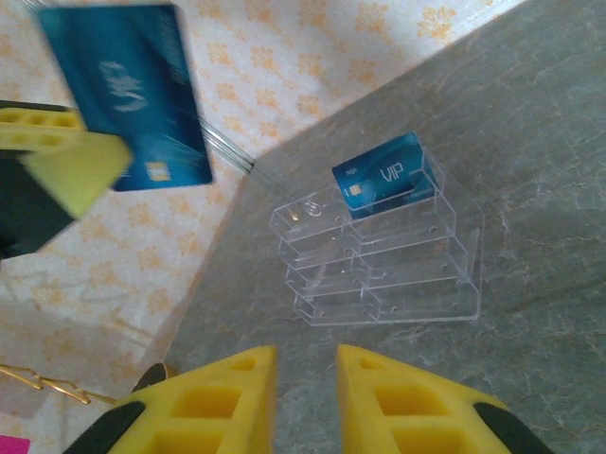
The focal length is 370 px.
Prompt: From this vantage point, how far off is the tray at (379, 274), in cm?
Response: I'd say 38.2 centimetres.

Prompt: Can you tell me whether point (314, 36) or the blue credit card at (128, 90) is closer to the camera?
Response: The blue credit card at (128, 90), I think.

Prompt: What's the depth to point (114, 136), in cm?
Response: Approximately 16.9 centimetres.

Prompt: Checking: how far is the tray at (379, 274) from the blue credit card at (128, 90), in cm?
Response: The distance is about 29.2 centimetres.

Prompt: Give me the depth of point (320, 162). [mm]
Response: 642 millimetres, roughly.

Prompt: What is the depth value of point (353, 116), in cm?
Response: Approximately 64.5 centimetres.

